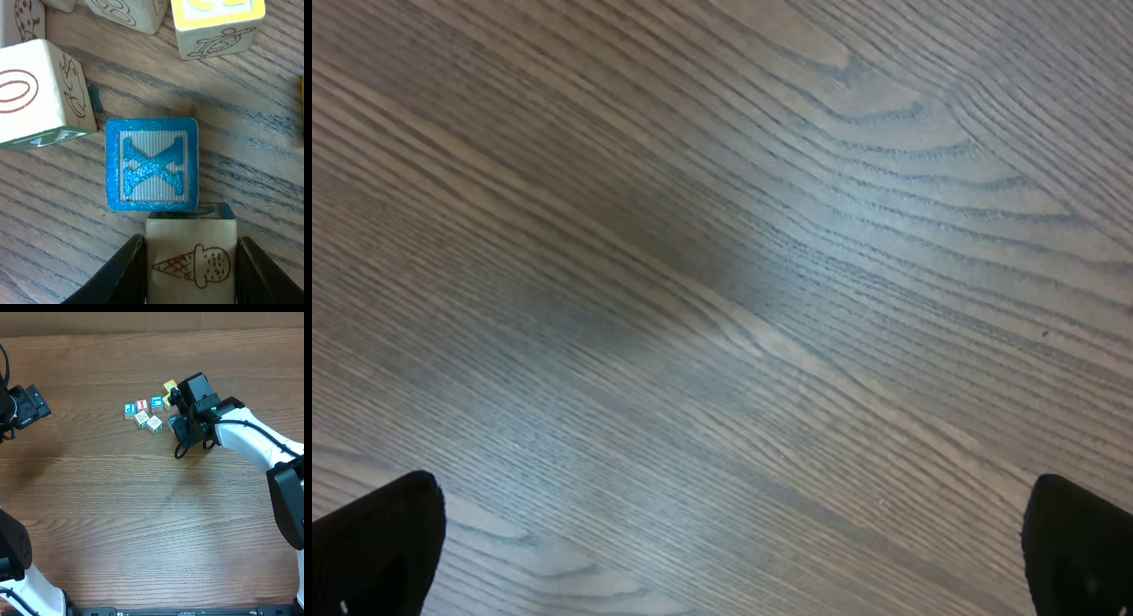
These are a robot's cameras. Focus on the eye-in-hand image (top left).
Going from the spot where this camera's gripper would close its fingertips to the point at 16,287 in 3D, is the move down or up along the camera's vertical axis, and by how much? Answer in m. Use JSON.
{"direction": "down", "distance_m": 0.025}

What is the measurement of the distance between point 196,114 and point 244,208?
45 millimetres

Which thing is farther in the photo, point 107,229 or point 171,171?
point 107,229

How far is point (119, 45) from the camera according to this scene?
0.122m

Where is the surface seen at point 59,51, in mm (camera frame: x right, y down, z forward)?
(-33, -36, 104)

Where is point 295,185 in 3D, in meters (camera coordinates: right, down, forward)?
(0.061, 0.014, 0.109)

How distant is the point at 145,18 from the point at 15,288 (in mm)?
127

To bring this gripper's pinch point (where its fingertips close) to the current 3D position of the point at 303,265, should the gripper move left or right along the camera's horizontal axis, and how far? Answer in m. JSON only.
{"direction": "right", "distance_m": 0.051}

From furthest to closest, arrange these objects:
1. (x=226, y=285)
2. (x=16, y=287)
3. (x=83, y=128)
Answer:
(x=16, y=287)
(x=83, y=128)
(x=226, y=285)

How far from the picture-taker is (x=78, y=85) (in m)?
0.114

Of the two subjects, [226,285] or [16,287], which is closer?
[226,285]

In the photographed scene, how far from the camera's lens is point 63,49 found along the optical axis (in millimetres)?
126

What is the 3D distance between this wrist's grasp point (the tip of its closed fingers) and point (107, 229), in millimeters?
43

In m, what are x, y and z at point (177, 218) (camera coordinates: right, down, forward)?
(0.008, 0.021, 0.086)

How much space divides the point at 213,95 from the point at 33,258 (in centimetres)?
10.6

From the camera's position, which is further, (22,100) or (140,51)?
(140,51)

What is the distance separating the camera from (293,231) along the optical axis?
10.9cm

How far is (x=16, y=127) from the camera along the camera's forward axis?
3.78 inches

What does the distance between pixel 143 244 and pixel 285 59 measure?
0.307 ft

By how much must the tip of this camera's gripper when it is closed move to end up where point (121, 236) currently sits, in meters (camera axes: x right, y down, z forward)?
(-0.026, 0.002, 0.027)

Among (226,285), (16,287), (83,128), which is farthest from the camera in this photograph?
(16,287)

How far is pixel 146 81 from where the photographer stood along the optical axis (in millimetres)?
119

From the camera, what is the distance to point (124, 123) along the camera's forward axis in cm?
8.9

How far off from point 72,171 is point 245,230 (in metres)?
0.079

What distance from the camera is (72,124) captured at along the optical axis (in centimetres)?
10.0

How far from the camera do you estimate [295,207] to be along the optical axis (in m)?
0.109

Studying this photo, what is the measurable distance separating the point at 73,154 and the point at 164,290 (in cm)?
6.9
